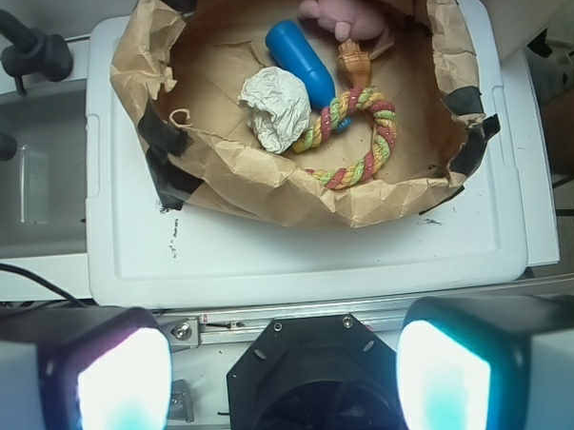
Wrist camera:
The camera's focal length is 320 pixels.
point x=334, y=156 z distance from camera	296 millimeters.
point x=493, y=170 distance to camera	292 millimeters.
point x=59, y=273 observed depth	298 millimeters.
